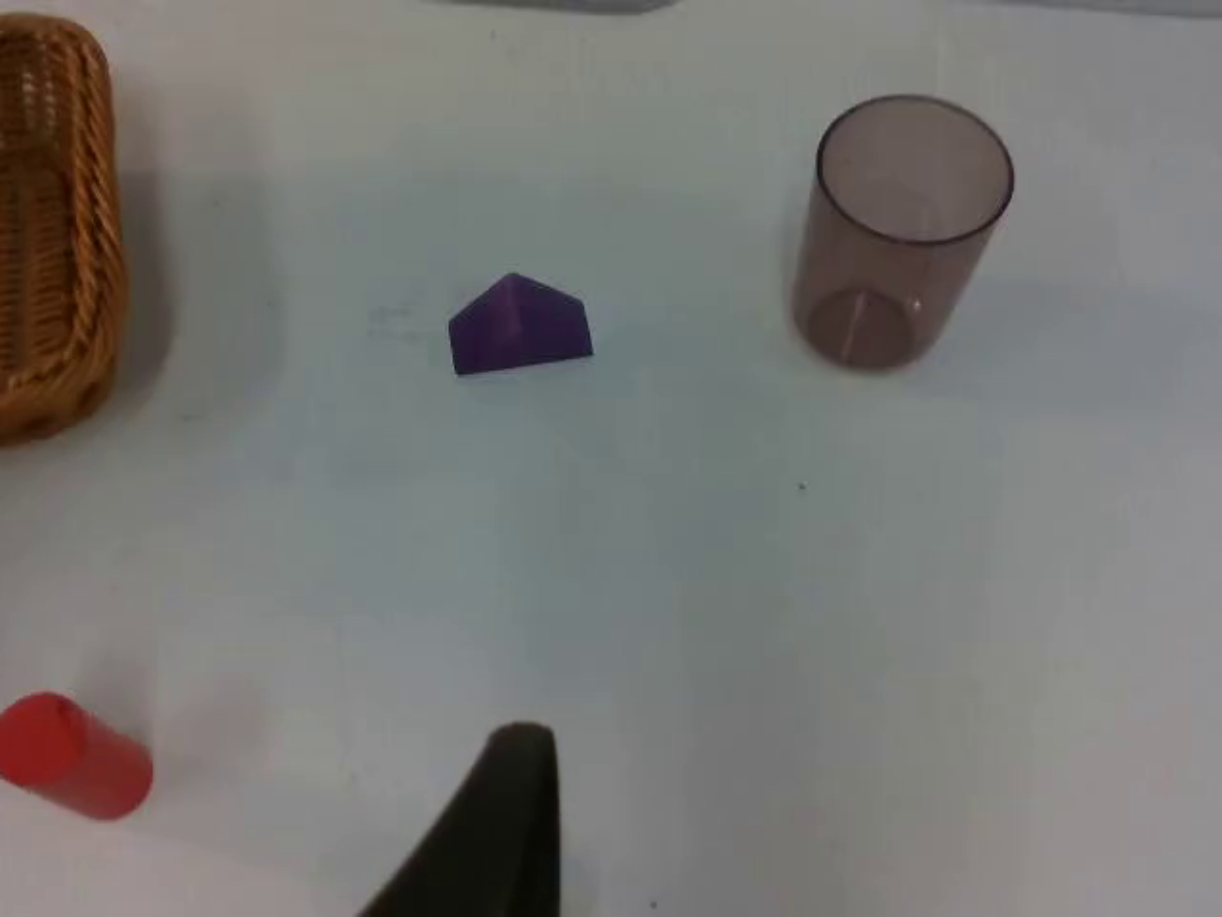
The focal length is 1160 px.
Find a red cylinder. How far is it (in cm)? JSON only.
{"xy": [71, 757], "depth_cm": 35.8}
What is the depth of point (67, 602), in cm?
44.6
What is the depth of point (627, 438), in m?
0.475
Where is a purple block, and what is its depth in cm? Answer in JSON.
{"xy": [518, 327], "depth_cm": 46.6}
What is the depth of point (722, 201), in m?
0.530
